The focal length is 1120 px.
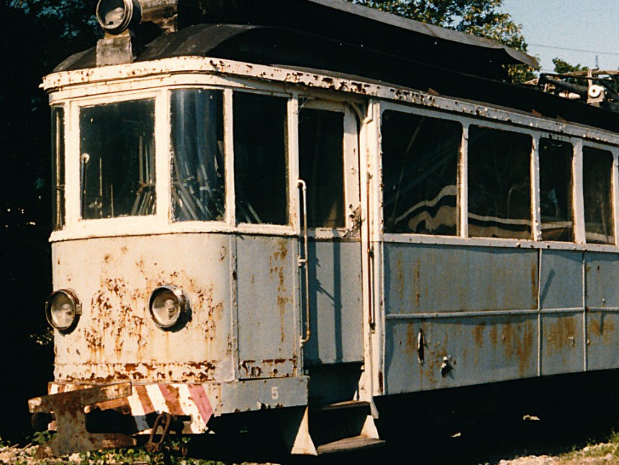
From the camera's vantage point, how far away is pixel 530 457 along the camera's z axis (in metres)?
9.99

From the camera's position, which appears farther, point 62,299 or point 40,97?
point 40,97

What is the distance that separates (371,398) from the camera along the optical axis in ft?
25.9

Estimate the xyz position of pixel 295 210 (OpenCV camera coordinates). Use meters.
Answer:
(-0.09, -0.15, 7.48)

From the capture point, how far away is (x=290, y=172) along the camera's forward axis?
7.51 meters

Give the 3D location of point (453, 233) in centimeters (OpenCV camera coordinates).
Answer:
(112, 1, 876)

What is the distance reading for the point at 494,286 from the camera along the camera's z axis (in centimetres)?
915

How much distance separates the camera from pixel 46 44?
12.4m

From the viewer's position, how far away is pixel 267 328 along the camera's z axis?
7.24 metres

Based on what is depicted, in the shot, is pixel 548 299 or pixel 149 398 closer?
pixel 149 398

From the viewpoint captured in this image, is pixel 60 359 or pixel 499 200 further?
pixel 499 200

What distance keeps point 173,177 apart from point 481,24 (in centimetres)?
1945

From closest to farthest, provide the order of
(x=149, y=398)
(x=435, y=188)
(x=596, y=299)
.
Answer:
(x=149, y=398)
(x=435, y=188)
(x=596, y=299)

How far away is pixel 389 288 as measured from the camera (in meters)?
8.01

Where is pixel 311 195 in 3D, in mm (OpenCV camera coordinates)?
(15, -251, 7727)

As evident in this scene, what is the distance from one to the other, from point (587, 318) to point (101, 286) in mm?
4992

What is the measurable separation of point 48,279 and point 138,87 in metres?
5.44

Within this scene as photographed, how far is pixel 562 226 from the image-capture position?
10.1 metres

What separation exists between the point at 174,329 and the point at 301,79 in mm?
1881

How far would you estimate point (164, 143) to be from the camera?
283 inches

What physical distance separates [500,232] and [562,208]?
112cm

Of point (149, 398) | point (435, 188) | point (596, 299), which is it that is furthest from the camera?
point (596, 299)

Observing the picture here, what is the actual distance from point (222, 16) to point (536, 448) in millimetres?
5283
